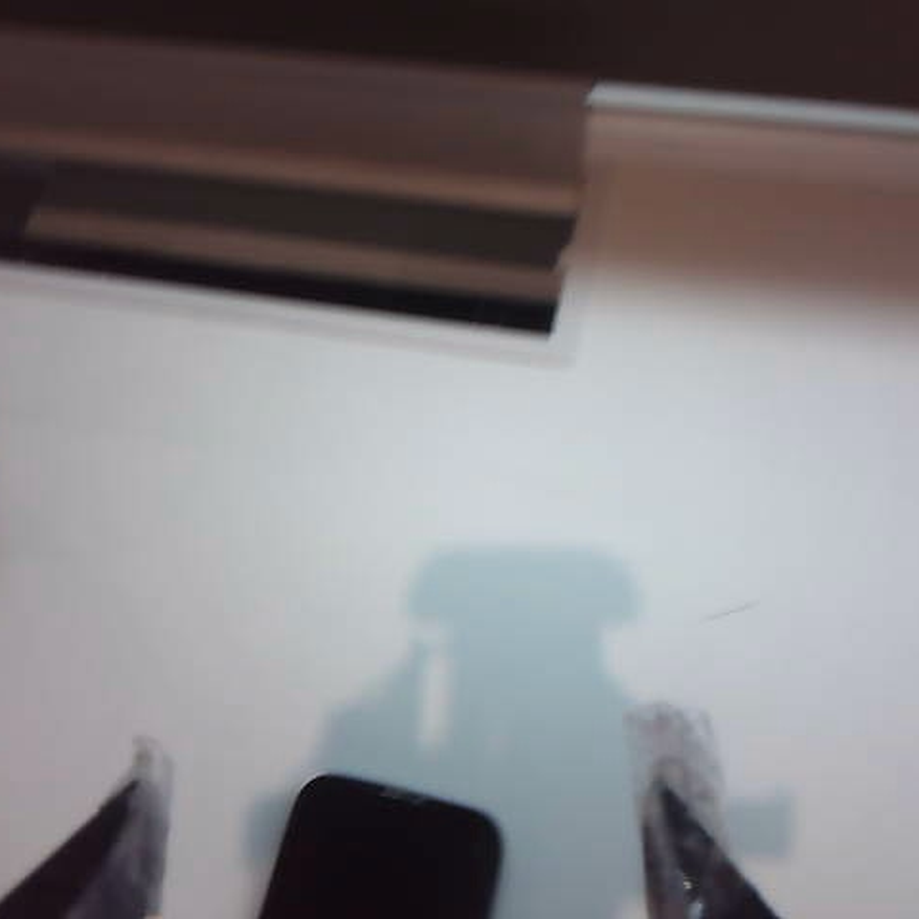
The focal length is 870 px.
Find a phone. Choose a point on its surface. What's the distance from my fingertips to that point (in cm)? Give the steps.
Where the fingertips would meet: at (398, 795), depth: about 9.6 cm
Phone: at (368, 851), depth: about 32.1 cm
Ahead = object depth - fingertip depth = 32.1 - 9.6 = 22.5 cm
Right of the fingertips: about -3.2 cm
Down from the fingertips: about 10.8 cm
Straight-line distance = sqrt(ahead^2 + right^2 + down^2) = sqrt(22.5^2 + (-3.2)^2 + 10.8^2) = 25.2 cm
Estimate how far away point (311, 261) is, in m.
0.45
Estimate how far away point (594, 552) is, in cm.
37.3
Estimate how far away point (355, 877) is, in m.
0.32
